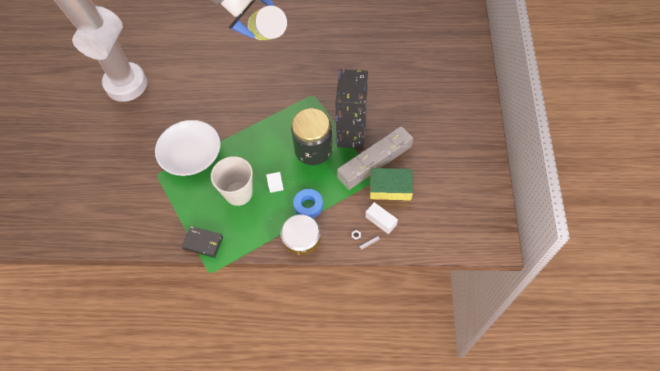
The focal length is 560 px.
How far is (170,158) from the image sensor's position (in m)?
1.324

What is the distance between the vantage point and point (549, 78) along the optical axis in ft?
8.259

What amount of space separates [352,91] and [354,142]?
15.2 cm

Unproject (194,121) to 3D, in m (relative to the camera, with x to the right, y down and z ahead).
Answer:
(-0.323, -0.153, 1.345)

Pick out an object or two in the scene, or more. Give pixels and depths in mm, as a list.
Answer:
- can (300, 234): 1192 mm
- box (202, 242): 1205 mm
- bowl (187, 147): 1340 mm

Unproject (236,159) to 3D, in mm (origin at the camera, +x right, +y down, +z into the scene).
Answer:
(-204, -57, 1227)

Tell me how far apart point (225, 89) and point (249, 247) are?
441mm

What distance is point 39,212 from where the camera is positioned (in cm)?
127.7

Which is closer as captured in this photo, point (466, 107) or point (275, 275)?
point (466, 107)

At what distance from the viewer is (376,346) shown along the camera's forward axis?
198.5 cm

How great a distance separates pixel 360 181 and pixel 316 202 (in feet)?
0.378

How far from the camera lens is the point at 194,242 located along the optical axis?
1.205 metres

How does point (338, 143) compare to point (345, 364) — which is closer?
point (338, 143)

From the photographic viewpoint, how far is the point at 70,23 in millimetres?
1551

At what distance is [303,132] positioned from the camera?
4.009ft

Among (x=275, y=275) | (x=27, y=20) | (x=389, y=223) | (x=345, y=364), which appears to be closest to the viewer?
(x=389, y=223)

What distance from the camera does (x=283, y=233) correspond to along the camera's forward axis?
3.916ft

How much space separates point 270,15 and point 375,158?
0.401 meters
